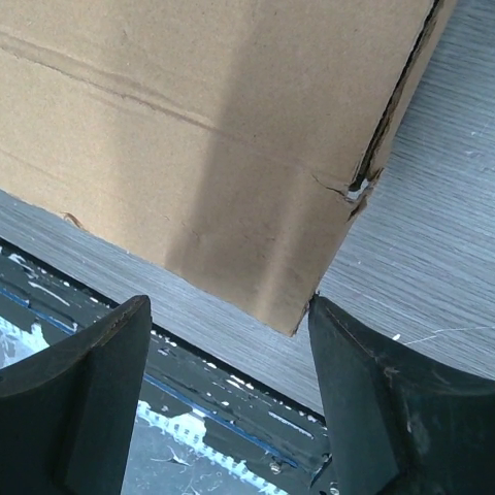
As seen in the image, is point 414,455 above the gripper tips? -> no
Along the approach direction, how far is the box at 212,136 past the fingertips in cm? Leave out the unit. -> 2
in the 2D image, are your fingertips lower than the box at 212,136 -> yes
